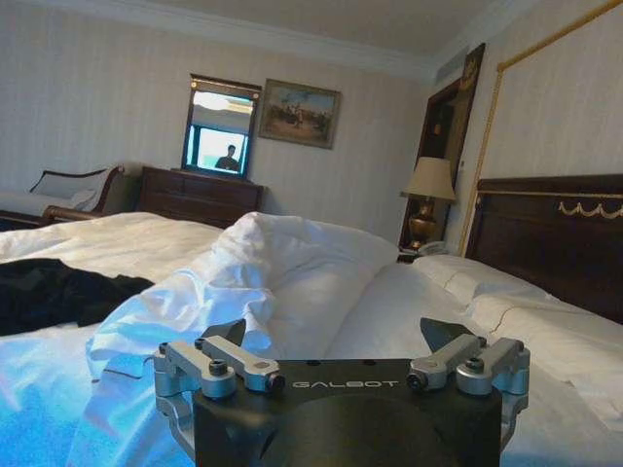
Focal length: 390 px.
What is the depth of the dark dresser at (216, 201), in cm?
371.5
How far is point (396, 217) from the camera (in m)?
4.271
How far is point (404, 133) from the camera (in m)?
4.163
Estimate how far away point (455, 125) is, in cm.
322.3
